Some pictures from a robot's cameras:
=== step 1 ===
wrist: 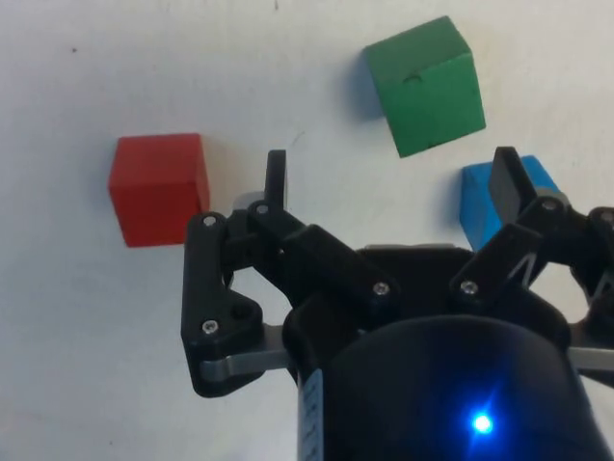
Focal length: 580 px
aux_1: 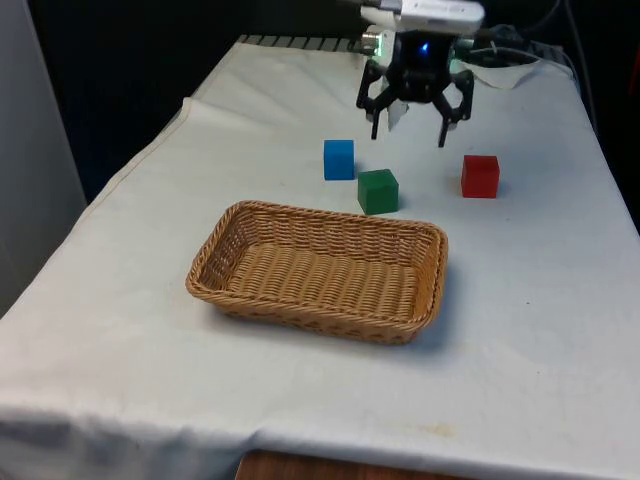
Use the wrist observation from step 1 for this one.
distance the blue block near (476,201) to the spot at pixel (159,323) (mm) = 268
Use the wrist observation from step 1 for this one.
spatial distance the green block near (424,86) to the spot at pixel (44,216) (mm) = 264
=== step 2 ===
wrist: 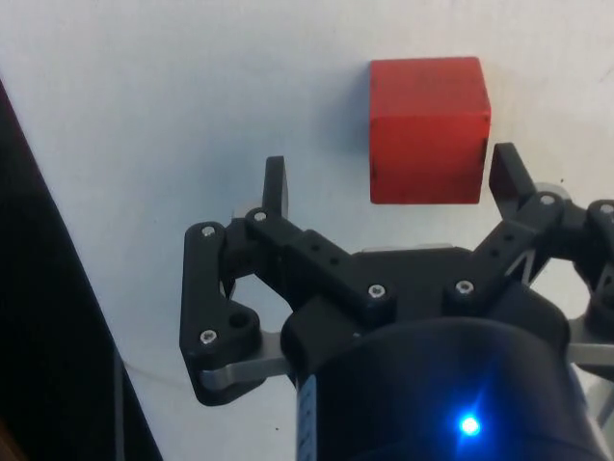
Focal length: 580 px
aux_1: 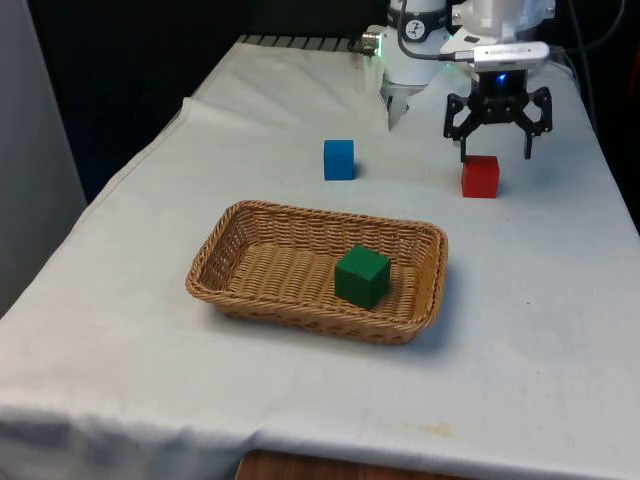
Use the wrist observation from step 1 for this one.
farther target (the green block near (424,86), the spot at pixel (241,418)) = spot at pixel (241,418)
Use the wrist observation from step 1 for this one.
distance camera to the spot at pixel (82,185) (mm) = 387
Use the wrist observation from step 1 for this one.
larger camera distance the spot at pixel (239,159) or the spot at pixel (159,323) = spot at pixel (159,323)
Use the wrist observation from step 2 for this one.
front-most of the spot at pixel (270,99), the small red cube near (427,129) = small red cube near (427,129)
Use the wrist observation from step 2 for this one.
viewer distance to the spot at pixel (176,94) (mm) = 307
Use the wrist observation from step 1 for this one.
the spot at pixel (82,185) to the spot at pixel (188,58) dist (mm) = 116
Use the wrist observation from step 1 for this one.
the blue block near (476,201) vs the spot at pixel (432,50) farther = blue block near (476,201)
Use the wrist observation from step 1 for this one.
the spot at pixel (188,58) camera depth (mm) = 339
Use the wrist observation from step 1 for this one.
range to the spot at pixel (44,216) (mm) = 401
